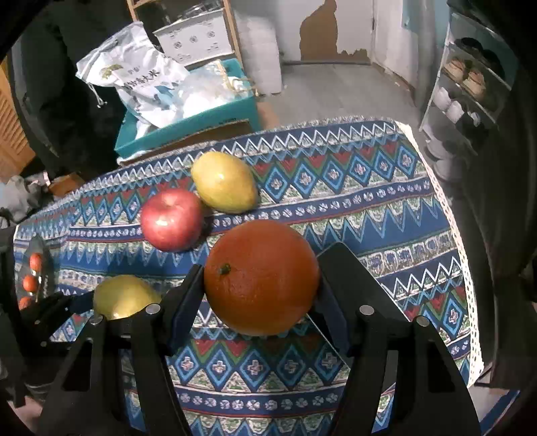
**Question:** Set the gripper width for the yellow fruit at (224, 182): how wide is it (millimetres)? A rough figure will do.
**Answer:** 61 millimetres

**Question:** Checking: how far is the yellow fruit at (224, 182) from the red apple at (172, 215) (millimetres)? A rough figure will do.
**Answer:** 63 millimetres

